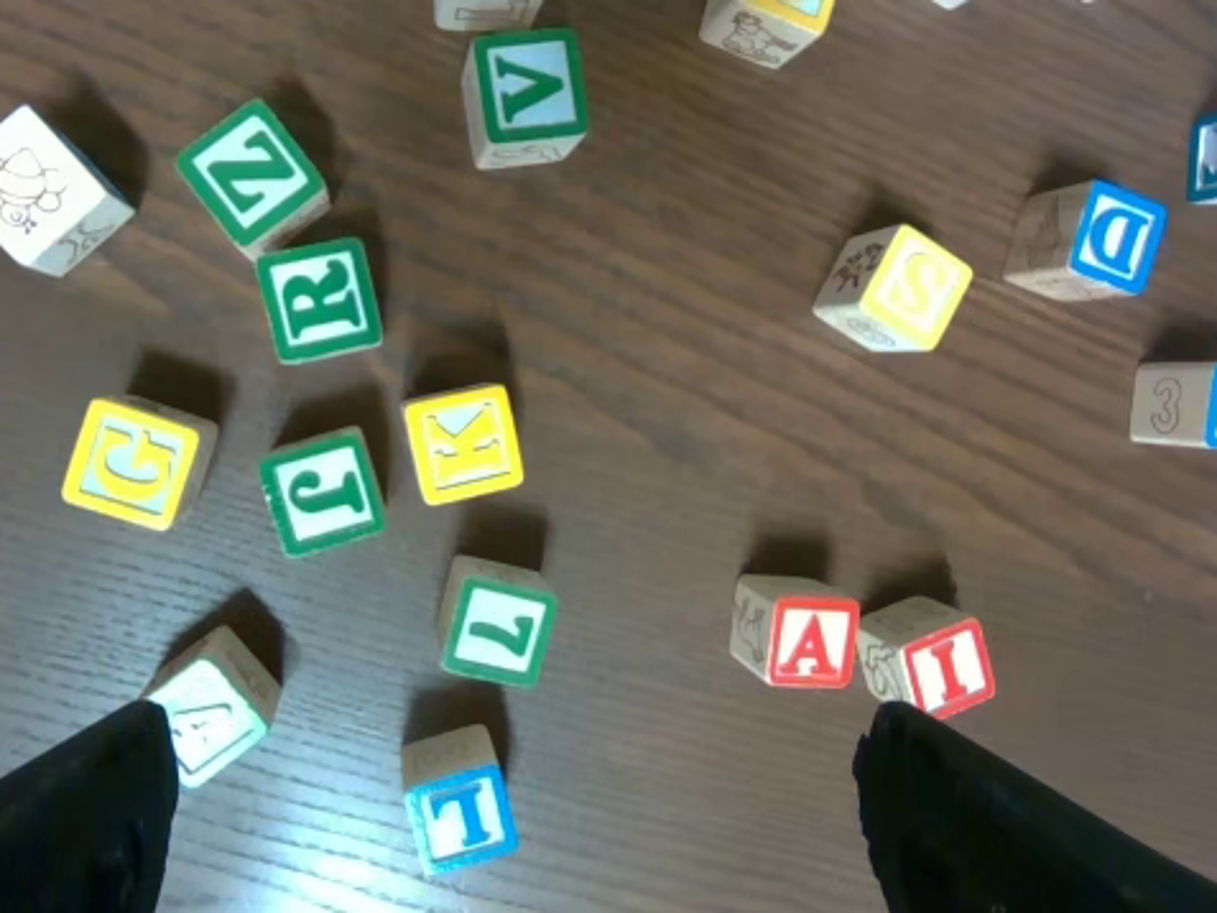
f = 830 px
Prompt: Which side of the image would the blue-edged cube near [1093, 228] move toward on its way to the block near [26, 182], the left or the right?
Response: Left.

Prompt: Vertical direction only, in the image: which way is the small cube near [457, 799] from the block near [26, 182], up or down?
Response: Down.

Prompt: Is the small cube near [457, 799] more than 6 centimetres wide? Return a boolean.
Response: False

